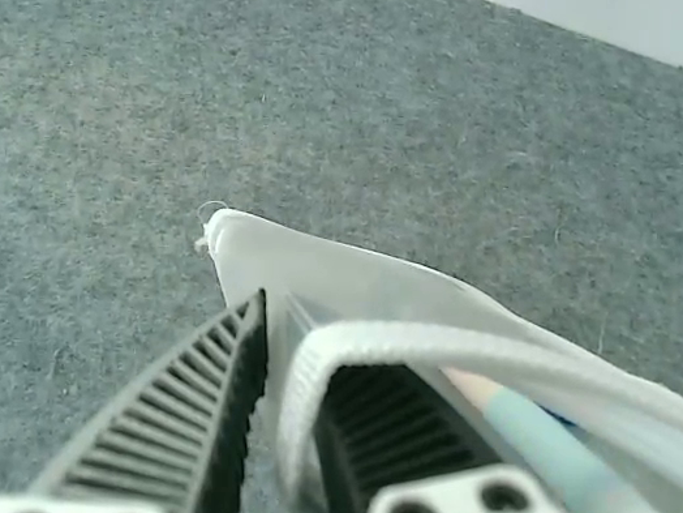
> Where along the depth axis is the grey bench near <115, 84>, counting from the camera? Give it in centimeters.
That's 32.1 cm.
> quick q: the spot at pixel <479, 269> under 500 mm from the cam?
Yes.
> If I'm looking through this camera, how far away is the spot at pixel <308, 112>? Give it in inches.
Somewhere near 13.0 in.
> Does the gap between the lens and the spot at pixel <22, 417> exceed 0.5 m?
No.
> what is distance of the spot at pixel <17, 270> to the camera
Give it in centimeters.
I'd estimate 27.1 cm.
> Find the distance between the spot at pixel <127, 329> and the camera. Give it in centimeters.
Approximately 26.6 cm.
